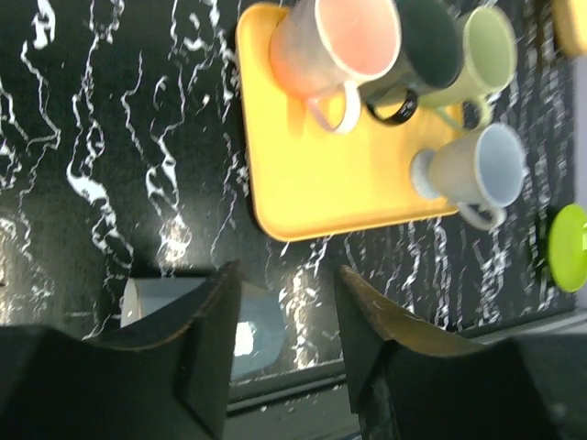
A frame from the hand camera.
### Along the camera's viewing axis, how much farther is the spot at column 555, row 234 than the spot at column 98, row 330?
32.6 centimetres

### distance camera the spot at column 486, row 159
39.9 centimetres

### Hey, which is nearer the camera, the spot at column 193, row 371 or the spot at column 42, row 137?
The spot at column 193, row 371

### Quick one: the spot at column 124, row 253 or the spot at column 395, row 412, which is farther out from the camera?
The spot at column 124, row 253

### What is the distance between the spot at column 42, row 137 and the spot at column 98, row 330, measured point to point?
14.8 centimetres

